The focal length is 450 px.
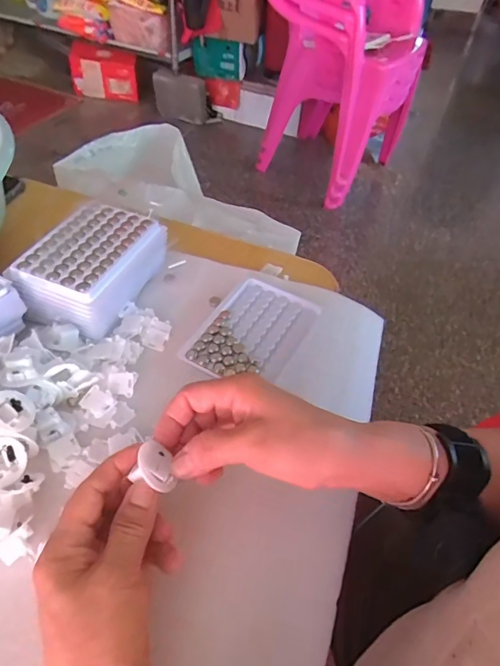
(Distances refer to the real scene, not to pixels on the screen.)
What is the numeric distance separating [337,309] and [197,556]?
26.8cm

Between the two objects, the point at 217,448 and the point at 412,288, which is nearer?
the point at 217,448

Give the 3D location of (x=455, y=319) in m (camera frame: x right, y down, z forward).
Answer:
(0.693, -0.047, 1.507)

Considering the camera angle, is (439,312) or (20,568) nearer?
(20,568)

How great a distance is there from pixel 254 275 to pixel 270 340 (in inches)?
3.56

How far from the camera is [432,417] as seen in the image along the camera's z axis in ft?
4.009

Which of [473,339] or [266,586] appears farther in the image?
[473,339]

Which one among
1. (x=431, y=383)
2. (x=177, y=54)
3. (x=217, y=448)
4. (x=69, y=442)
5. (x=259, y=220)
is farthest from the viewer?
(x=177, y=54)

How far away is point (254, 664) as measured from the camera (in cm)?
27.9

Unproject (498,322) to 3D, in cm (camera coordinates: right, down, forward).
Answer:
(83.5, -3.7, 150.1)

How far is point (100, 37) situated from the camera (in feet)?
7.788

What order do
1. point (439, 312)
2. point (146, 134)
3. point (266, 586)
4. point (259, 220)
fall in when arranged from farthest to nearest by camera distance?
point (439, 312) → point (146, 134) → point (259, 220) → point (266, 586)

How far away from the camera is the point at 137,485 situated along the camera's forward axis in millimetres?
270

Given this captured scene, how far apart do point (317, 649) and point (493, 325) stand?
4.814 feet

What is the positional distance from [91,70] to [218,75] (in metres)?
0.685

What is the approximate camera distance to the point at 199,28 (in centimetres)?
219.5

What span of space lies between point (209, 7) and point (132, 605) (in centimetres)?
258.5

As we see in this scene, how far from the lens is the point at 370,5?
73.75 inches

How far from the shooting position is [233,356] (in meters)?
0.403

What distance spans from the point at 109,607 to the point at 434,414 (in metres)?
1.160

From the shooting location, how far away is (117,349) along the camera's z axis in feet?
1.300

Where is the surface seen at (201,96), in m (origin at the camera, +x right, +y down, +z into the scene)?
(-0.264, -1.284, 2.418)

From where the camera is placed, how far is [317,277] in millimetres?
525
